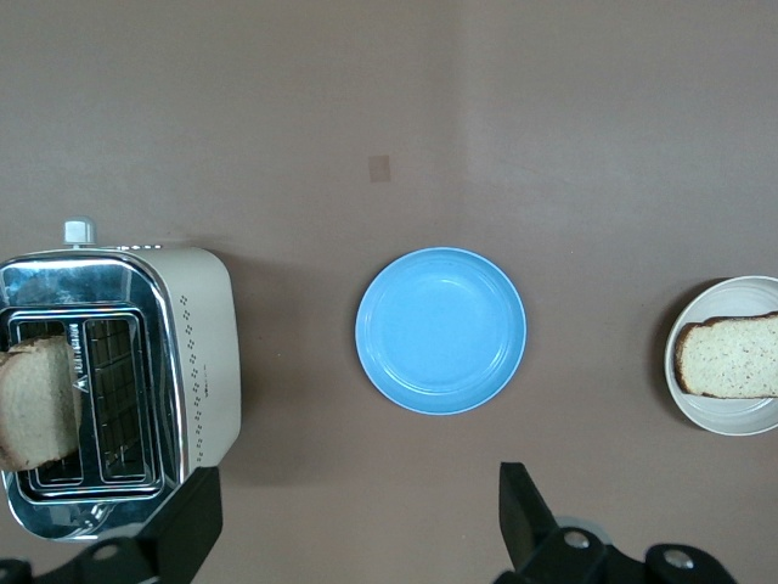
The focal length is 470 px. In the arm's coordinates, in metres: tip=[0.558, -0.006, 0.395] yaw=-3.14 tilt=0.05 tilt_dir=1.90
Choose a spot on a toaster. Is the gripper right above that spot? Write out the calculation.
Toaster: at (144, 313)
Going straight down, the gripper lands at: (378, 304)
Gap right in the picture ~ -0.184 m
Gap up in the picture ~ 0.023 m
Picture right, in the arm's axes = (cos(yaw), sin(yaw)) = (cos(-3.14), sin(-3.14)) = (-1.000, -0.002)
Picture up, in the arm's axes = (-sin(yaw), cos(yaw)) = (0.002, -1.000)
Move = gap right * picture right + gap up * picture up = -0.184 * (-1.000, -0.002) + 0.023 * (0.002, -1.000) = (0.184, -0.023) m
New position = tip + move = (0.558, -0.006) + (0.184, -0.023) = (0.742, -0.029) m
Length of the move = sqrt(0.184**2 + (-0.023)**2) = 0.185 m
Lined up (within 0.02 m)? 0.185 >= 0.02, so no
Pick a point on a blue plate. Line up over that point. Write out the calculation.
Blue plate: at (441, 321)
Going straight down, the gripper lands at: (378, 304)
Gap right in the picture ~ 0.075 m
Gap up in the picture ~ -0.024 m
Picture right, in the arm's axes = (cos(yaw), sin(yaw)) = (cos(-3.14), sin(-3.14)) = (-1.000, -0.002)
Picture up, in the arm's axes = (-sin(yaw), cos(yaw)) = (0.002, -1.000)
Move = gap right * picture right + gap up * picture up = 0.075 * (-1.000, -0.002) + (-0.024) * (0.002, -1.000) = (-0.075, 0.024) m
New position = tip + move = (0.558, -0.006) + (-0.075, 0.024) = (0.483, 0.018) m
Length of the move = sqrt((-0.075)**2 + 0.024**2) = 0.079 m
Lined up before the move (within 0.02 m)? 0.079 >= 0.02, so no
